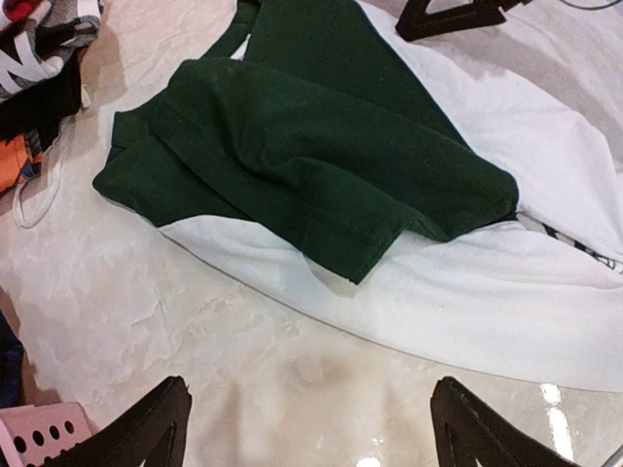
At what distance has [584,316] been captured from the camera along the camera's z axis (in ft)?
0.563

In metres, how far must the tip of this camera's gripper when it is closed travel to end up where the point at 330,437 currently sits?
0.100

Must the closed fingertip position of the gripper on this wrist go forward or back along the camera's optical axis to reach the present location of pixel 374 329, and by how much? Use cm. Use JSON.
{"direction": "forward", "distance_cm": 9.0}

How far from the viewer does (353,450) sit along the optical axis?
16.2 centimetres

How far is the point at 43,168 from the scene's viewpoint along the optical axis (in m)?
0.206

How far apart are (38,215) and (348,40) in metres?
0.275

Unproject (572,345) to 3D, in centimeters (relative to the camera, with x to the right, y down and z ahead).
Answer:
(18.7, 8.4, 17.4)

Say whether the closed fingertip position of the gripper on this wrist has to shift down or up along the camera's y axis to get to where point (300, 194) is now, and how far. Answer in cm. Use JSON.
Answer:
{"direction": "up", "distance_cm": 7.2}

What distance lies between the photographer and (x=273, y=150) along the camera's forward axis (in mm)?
192

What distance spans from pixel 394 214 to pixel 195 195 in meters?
0.118

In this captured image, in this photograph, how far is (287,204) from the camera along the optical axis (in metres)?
0.190

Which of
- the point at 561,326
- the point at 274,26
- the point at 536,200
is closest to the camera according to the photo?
the point at 561,326

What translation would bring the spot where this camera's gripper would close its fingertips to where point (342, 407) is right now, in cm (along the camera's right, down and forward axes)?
(1.9, 5.0, 7.7)

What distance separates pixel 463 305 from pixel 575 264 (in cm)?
9.2

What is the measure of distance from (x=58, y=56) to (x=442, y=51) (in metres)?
0.279

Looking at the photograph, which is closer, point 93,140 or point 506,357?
point 506,357

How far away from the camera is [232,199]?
7.53 inches

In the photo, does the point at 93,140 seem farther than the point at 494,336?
Yes

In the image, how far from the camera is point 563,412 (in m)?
0.165

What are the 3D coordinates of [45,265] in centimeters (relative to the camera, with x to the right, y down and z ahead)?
(-19.1, 2.7, 18.6)

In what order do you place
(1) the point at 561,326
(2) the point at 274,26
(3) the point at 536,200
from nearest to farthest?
(1) the point at 561,326
(3) the point at 536,200
(2) the point at 274,26

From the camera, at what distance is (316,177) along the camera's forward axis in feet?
0.594

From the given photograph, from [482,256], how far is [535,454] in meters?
0.161

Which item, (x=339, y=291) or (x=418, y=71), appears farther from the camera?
(x=418, y=71)

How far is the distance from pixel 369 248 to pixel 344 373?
0.076 m

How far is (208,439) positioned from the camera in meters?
0.162

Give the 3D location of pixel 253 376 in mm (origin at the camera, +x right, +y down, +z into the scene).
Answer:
(-32, 84, 174)
